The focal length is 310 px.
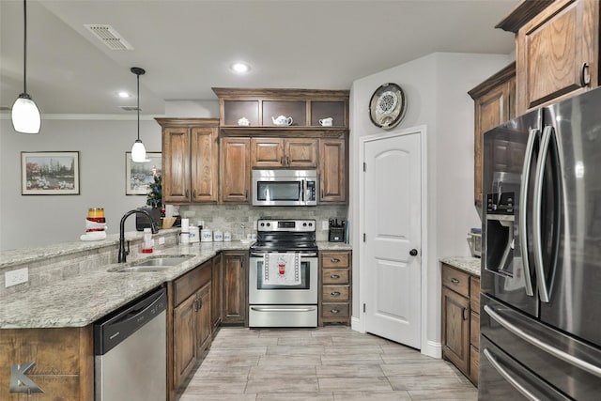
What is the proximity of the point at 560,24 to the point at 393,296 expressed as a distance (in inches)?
96.6

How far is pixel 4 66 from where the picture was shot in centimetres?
352

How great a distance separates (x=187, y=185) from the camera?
12.7 ft

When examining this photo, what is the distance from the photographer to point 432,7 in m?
2.18

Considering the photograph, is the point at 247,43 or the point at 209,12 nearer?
the point at 209,12

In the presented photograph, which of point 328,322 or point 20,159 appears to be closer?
point 328,322

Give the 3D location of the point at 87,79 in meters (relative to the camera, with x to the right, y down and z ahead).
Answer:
(-2.63, -1.50, 3.82)

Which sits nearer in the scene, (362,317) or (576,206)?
(576,206)

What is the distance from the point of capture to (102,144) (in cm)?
529

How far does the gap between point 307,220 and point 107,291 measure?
102 inches

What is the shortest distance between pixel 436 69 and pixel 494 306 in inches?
84.7

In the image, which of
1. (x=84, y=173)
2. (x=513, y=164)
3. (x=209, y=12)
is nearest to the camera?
(x=513, y=164)

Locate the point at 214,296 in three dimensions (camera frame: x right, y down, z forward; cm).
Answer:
(-91, 102, 328)

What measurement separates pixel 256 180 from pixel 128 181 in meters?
2.85

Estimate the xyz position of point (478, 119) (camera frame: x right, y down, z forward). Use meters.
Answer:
(1.56, -0.71, 2.71)

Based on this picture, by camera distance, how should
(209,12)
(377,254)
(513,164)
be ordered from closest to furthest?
(513,164), (209,12), (377,254)

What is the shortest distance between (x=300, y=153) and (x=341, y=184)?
63cm

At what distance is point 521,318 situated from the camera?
4.65 feet

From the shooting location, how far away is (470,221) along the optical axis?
286cm

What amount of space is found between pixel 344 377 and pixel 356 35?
9.16 ft

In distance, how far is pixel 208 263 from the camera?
9.87 feet

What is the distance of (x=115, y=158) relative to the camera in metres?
5.29

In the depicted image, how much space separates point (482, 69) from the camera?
2.87m
